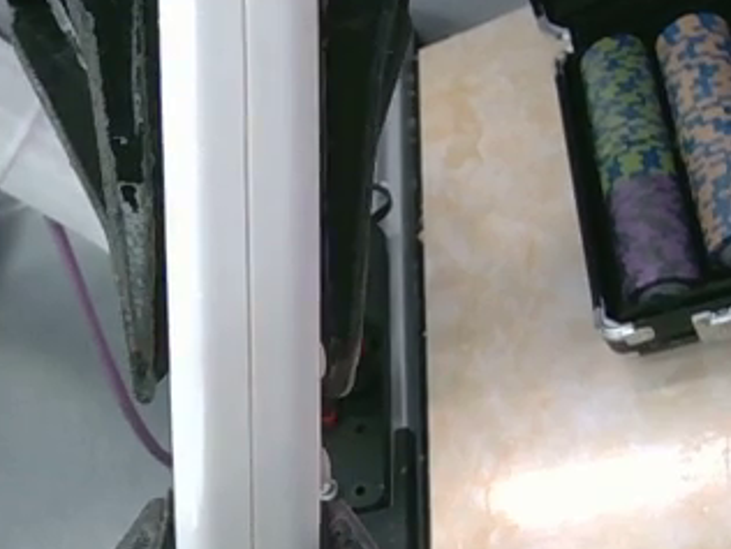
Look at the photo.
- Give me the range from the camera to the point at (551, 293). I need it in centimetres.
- 59.2 cm.
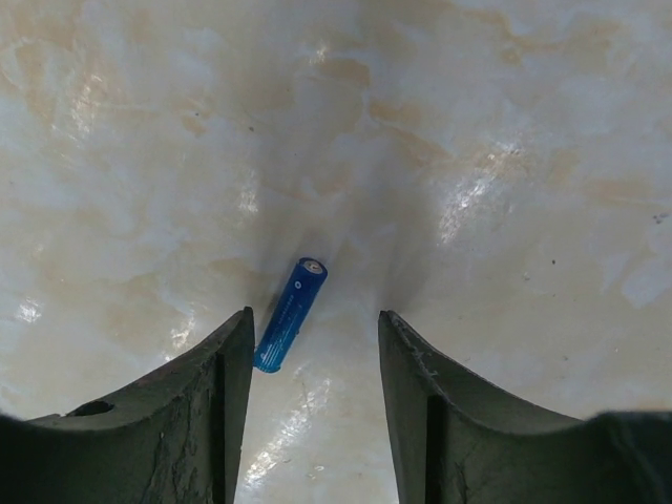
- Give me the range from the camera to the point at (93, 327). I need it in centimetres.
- 16.2 cm.
